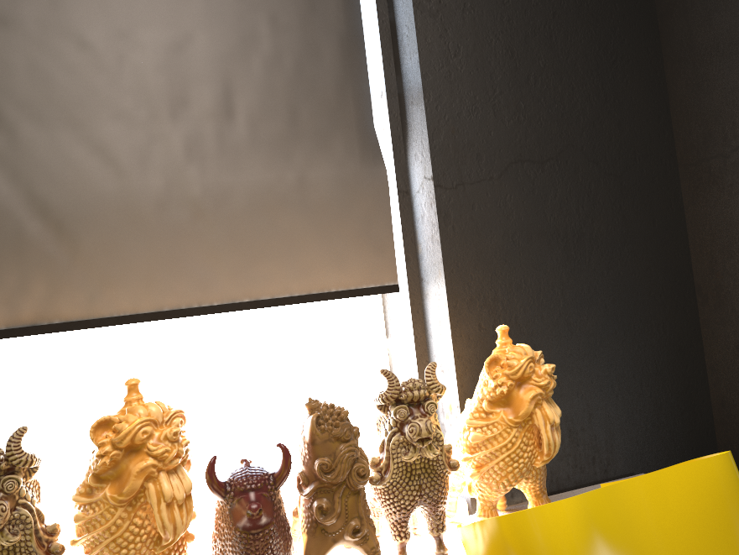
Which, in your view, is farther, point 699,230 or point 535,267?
point 699,230

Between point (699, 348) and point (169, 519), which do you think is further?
point (699, 348)

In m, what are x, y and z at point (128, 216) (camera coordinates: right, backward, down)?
(-0.80, -2.45, -0.20)

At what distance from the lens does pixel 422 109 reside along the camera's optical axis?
2636 millimetres

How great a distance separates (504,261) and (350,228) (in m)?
0.58

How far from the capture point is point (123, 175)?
2451 mm

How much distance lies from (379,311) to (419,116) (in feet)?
2.75

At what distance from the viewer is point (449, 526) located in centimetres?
249

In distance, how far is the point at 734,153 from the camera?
2747 millimetres

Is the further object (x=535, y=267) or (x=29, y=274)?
(x=535, y=267)

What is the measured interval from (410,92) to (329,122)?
321mm

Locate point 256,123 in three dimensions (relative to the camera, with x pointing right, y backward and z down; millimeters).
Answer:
(-406, -2627, -554)

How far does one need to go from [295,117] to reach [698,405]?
193 centimetres

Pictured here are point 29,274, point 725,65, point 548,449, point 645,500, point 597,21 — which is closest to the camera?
point 645,500

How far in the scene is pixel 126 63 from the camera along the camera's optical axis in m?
2.47

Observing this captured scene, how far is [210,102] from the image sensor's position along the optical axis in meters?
2.57

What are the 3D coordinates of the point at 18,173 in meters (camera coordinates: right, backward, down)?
(-1.12, -2.33, -0.33)

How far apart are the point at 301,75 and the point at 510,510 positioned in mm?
1700

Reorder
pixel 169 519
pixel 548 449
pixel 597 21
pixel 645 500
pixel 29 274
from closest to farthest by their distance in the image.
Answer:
pixel 645 500, pixel 169 519, pixel 548 449, pixel 29 274, pixel 597 21

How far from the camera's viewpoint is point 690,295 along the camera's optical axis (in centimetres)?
300

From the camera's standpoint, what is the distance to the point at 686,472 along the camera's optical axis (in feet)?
5.44

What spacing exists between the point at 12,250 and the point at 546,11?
2101 millimetres

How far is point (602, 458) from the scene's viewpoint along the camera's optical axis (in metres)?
2.82
